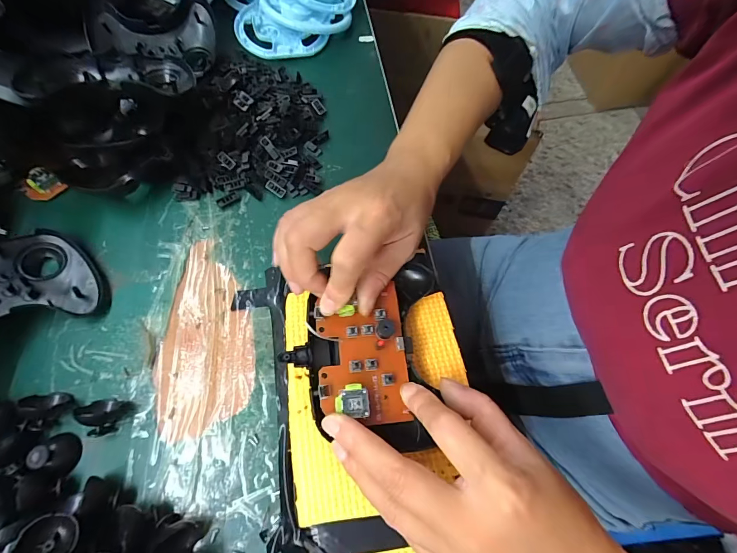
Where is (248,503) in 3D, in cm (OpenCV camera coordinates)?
(-7.6, 14.3, 22.3)

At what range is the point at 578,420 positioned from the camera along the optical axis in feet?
1.037

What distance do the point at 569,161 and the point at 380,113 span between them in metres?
1.164

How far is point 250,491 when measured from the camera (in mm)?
225

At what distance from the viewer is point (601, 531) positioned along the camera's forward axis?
0.582 ft

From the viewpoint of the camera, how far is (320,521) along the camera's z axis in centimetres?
20.5

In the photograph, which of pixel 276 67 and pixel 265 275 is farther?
pixel 276 67

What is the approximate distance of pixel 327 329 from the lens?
233mm

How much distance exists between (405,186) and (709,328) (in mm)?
180

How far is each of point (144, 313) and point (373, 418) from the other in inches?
7.71

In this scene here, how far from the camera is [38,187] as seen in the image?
0.308 meters

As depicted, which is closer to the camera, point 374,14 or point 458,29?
point 458,29

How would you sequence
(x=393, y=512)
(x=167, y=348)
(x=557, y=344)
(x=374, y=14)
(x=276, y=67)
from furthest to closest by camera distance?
(x=374, y=14) > (x=276, y=67) > (x=557, y=344) > (x=167, y=348) > (x=393, y=512)

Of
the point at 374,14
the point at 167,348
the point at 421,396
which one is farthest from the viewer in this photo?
the point at 374,14

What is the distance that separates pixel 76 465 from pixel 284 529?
0.478 feet

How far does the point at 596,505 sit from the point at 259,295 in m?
0.385

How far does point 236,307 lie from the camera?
0.907 feet

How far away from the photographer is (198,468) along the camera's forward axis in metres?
0.230

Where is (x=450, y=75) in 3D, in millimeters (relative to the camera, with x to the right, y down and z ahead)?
(65, -159, 278)

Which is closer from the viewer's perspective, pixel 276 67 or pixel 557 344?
pixel 557 344

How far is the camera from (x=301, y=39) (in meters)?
0.395

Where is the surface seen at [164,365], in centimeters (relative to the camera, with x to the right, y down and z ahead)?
(-15.0, 6.5, 25.8)

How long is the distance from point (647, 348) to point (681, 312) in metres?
0.025
